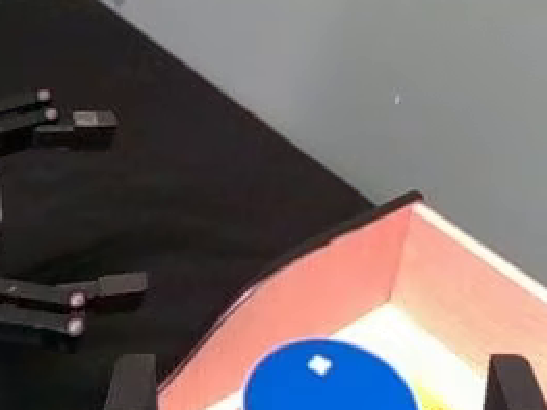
Comparing how far the point at (491,263) and the point at (269,169) are from the camera, the nearer is the point at (491,263).
The point at (325,7) appears at a camera distance of 54.9 cm.
The z-distance from the camera to the point at (279,82) is 61.7 cm.
The camera is separated from the point at (77,96) by 63.9 cm.
The distance between the lens and the point at (518,246) is 49.2 cm.
The photo places the point at (315,1) at a depth of 55.5 cm.
